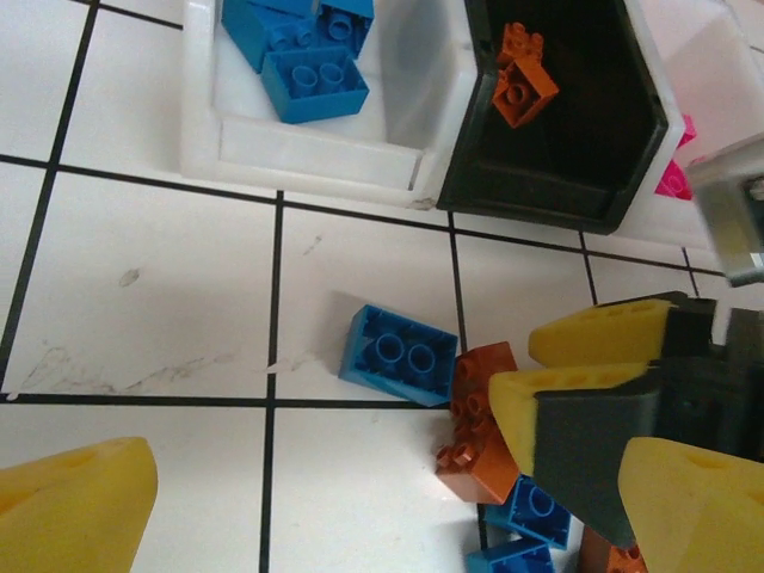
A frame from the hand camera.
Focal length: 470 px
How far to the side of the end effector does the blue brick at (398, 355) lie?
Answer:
0.6 cm right
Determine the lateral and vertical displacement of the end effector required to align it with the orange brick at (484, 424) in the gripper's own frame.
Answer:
4.4 cm right and 7.2 cm down
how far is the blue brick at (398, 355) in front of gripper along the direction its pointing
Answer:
10.7 cm
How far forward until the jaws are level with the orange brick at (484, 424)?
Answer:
9.0 cm
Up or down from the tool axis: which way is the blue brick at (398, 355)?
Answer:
down
